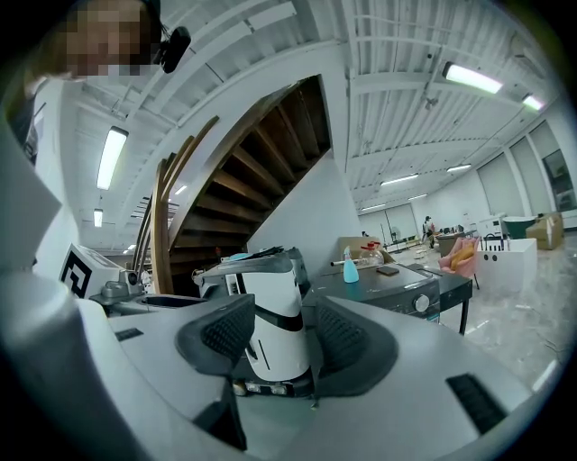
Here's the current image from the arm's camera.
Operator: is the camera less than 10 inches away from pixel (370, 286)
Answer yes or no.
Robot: no
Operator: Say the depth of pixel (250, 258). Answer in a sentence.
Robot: The z-distance from the camera to pixel (250, 258) is 908 millimetres.
